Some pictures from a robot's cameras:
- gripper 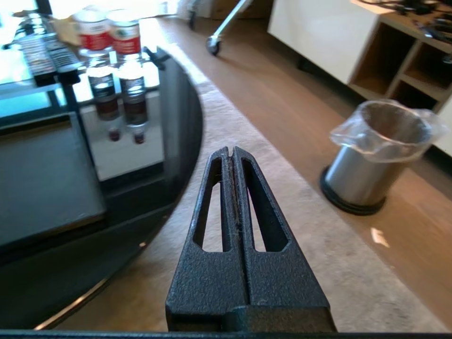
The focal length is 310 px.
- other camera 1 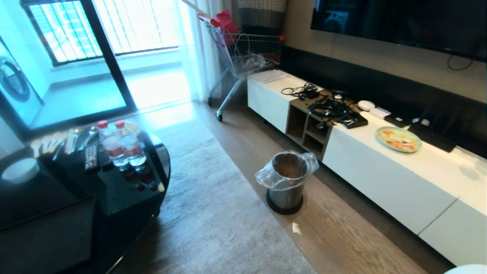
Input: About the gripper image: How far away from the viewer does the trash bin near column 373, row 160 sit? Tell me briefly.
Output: Somewhere near 0.772 meters.
